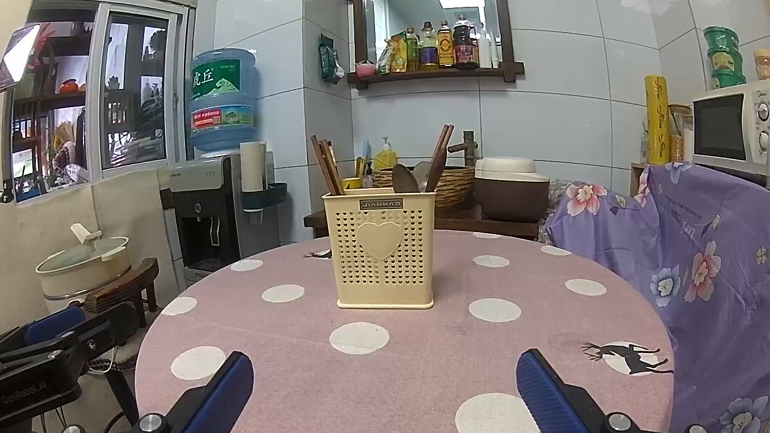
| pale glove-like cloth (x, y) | pale glove-like cloth not found |
